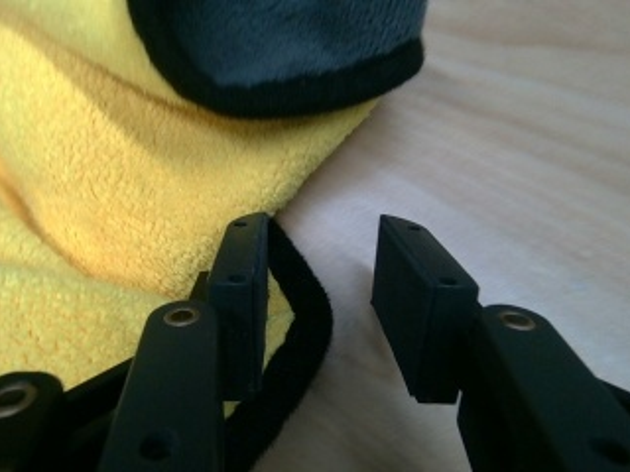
> Where in the image do you see a dark grey underside, and how far from the camera (in millimeters)?
x=284, y=44, 118 mm
> How far away does the spot at x=335, y=372 sit from the point where this was shot? A rough figure will do. Reply in plain English.
The camera is 104 mm from the spot at x=335, y=372.
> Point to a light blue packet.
This image doesn't seem to have a light blue packet in it.
